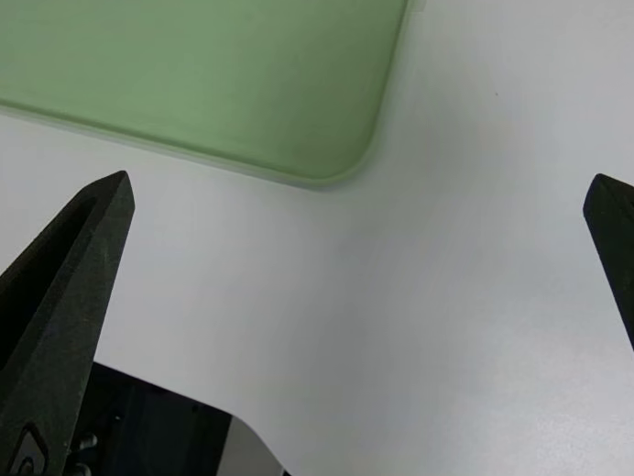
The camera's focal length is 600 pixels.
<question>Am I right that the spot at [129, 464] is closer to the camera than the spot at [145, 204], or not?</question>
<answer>No</answer>
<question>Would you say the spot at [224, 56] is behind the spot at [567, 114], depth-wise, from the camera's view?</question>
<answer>Yes</answer>
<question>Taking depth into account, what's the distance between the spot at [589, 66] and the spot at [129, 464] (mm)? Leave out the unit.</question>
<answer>455</answer>
